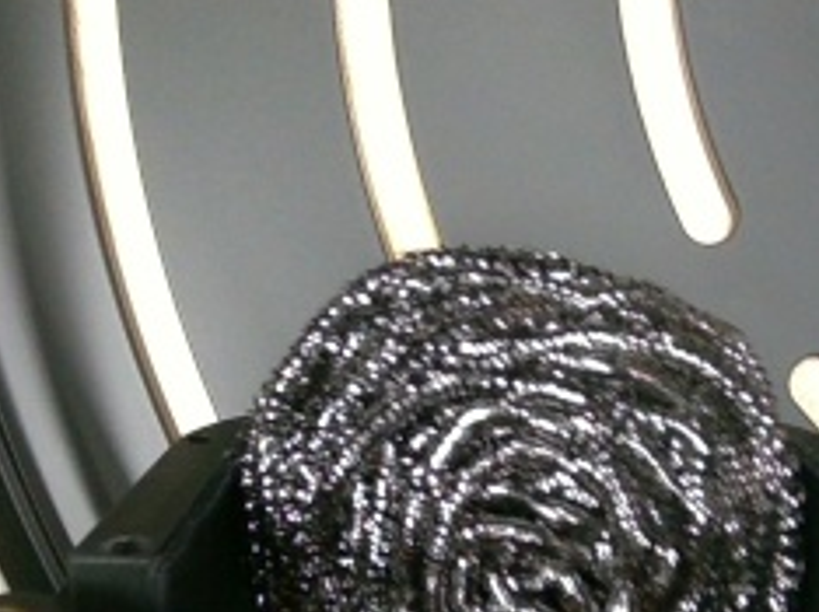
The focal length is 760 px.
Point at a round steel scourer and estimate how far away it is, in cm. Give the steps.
Position in the image: (526, 491)
Edge pixels: (253, 526), (796, 526)
Size in pixels = 796 - 253 = 543 px
Physical size ≈ 4.9 cm
Depth = focal length · physical size / size in pixels = 760 · 4.9 / 543 = 6.9 cm
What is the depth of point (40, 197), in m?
0.115
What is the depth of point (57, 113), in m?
0.114
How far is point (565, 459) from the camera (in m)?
0.063
